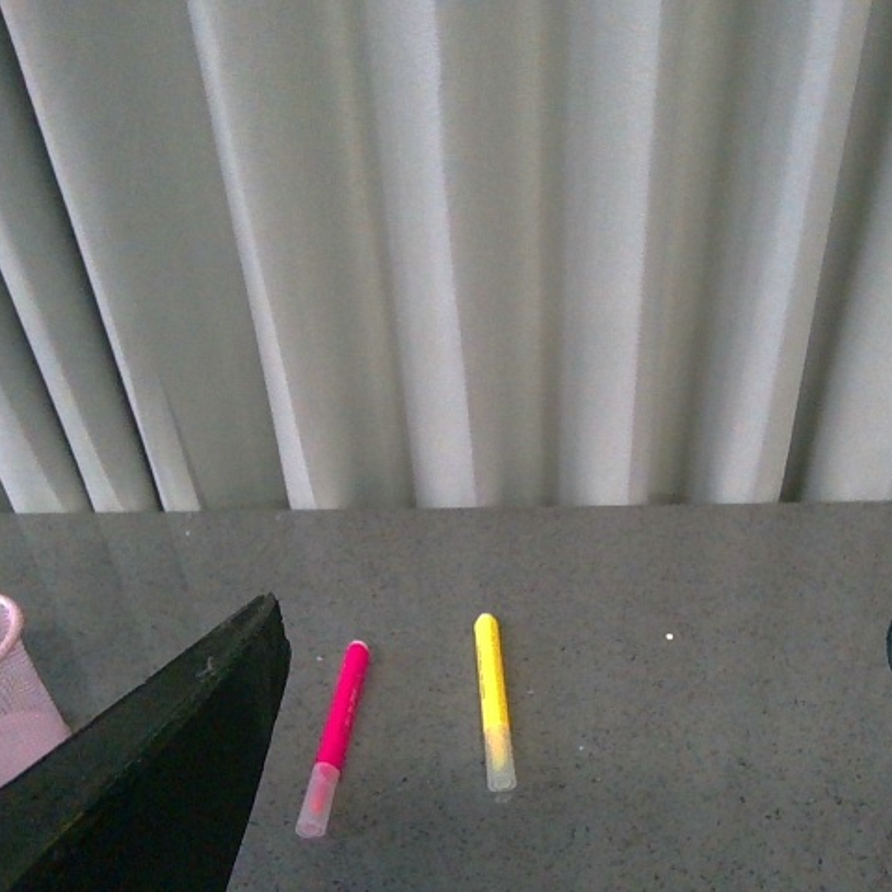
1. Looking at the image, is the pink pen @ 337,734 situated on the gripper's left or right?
Left
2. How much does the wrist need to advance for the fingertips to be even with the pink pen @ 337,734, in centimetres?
~21.2 centimetres
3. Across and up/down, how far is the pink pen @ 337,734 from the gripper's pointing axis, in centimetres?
Left 11.3 centimetres, down 28.4 centimetres
